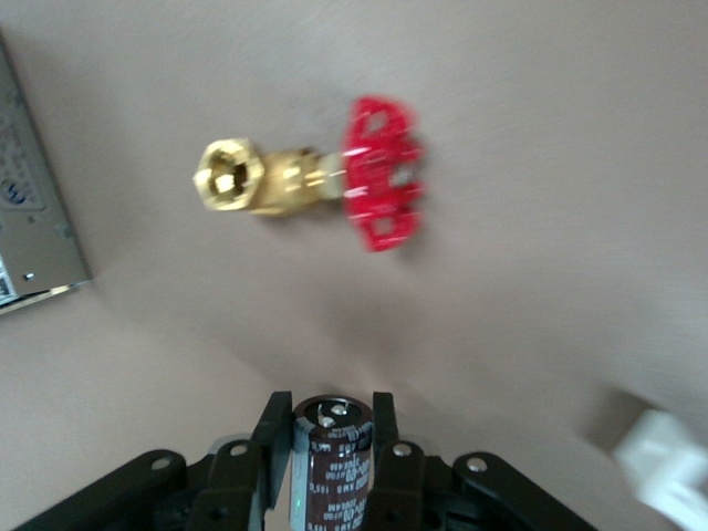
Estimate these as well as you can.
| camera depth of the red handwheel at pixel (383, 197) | 13.2 centimeters |
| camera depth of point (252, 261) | 18.9 centimeters |
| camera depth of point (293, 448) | 15.0 centimeters |
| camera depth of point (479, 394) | 17.7 centimeters |
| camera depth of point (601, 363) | 16.5 centimeters |
